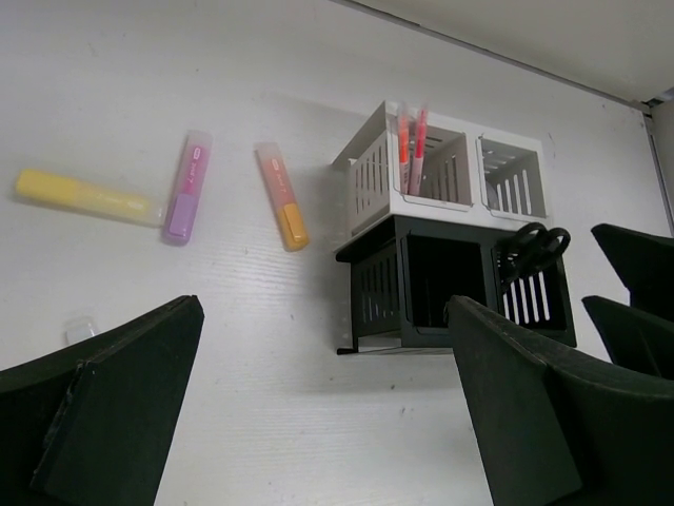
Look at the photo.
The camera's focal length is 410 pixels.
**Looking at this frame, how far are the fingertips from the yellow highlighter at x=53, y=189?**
315 millimetres

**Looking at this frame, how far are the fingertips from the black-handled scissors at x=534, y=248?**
287 millimetres

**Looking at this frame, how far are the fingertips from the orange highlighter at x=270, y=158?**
320 millimetres

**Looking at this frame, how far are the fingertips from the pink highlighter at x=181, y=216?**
277 millimetres

